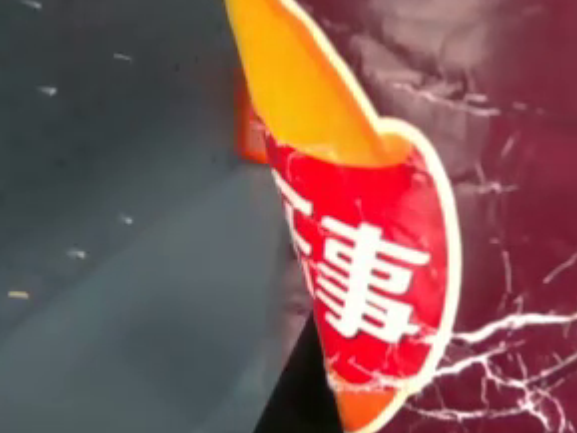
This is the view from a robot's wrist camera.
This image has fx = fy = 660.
[request] The point at 184,384 vs the can located at 564,234: how much deeper into the scene is the first?
Options: 40 cm | 64 cm | 24 cm
[reply] 40 cm
[request] The can located at 564,234 and the point at 18,174: distance?
Options: 46 cm | 87 cm
[reply] 46 cm
[request] Is the point at 266,202 or the point at 18,174 the nearer one?
Options: the point at 18,174 | the point at 266,202
[reply] the point at 18,174
[request] From where this photo was taken, how far away is the point at 436,312?
Options: 3 cm | 1 cm | 5 cm
[reply] 5 cm
